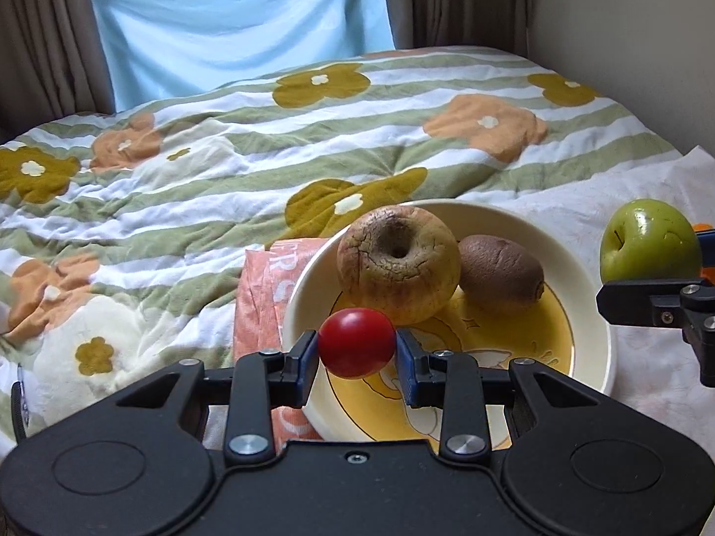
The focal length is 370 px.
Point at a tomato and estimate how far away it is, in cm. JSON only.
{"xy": [355, 338], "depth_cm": 13.7}
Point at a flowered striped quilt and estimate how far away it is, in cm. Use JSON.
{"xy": [111, 231], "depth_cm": 65.5}
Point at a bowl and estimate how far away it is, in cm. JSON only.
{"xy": [563, 331], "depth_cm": 21.0}
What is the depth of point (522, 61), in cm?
106.3
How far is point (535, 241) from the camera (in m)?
0.240
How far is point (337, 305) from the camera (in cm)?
24.3
